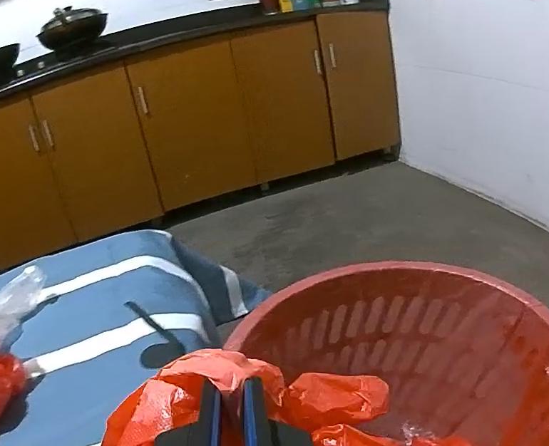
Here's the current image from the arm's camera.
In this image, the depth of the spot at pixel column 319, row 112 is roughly 6.2 feet.
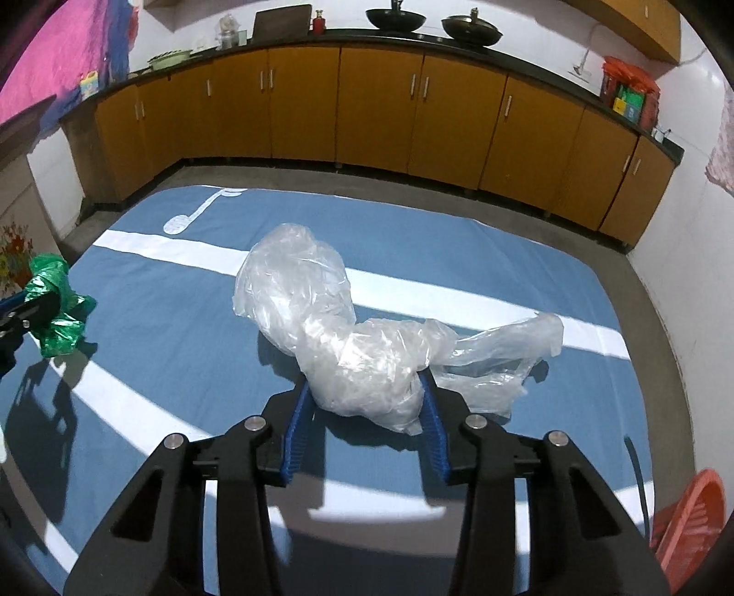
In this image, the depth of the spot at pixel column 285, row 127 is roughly 4.1 feet.
